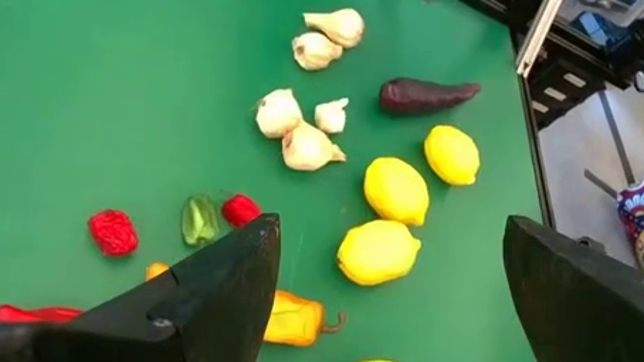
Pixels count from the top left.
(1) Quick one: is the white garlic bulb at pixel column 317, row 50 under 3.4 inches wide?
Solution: yes
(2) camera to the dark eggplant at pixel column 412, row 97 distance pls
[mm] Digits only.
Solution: 496
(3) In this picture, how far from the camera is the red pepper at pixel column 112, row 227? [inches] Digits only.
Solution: 12.0
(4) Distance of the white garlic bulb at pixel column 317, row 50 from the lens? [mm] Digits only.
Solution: 477
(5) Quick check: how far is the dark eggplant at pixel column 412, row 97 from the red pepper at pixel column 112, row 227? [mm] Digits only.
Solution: 314
